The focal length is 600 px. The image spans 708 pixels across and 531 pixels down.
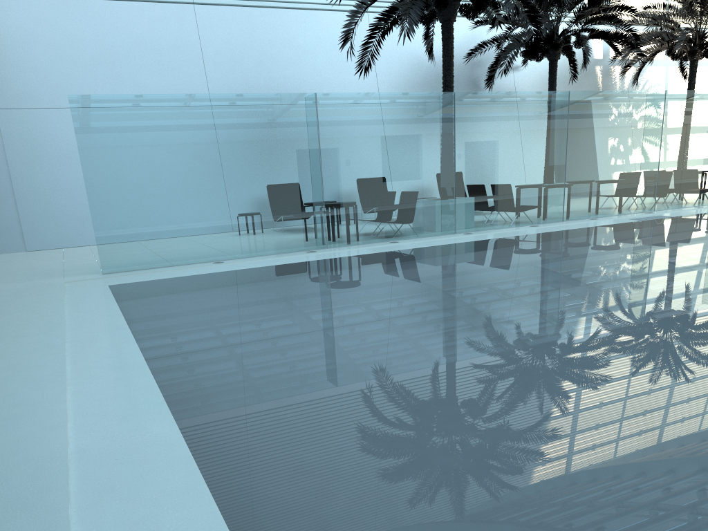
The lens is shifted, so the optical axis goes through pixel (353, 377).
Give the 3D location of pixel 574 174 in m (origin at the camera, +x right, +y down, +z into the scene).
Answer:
(4.83, -4.44, 13.18)

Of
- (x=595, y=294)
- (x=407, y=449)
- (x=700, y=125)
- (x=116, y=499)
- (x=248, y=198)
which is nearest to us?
(x=116, y=499)

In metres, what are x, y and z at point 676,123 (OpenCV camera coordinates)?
(7.50, -5.91, 14.01)

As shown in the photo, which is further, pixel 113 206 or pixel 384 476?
pixel 113 206

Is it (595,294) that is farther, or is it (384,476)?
(595,294)

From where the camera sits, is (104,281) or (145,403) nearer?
(145,403)

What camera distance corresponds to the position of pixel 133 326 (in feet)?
20.2

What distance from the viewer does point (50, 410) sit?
12.5 feet

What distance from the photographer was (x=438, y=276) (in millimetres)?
7854

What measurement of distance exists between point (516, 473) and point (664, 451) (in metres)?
0.75

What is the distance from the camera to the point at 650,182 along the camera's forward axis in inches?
558

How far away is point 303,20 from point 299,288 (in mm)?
12639

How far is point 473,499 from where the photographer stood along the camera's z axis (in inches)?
101

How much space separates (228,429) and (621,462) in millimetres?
2068

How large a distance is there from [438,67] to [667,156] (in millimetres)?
7750

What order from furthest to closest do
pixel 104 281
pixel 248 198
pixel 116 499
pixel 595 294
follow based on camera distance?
pixel 248 198
pixel 104 281
pixel 595 294
pixel 116 499

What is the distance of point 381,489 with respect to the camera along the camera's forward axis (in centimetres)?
270

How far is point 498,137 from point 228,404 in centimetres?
1038

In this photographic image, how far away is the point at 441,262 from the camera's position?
905cm

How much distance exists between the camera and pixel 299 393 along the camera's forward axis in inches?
155

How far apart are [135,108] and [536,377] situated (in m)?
8.15

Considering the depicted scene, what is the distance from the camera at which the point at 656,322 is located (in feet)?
16.7

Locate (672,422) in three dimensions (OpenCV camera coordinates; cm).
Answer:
(168, 23, 318)
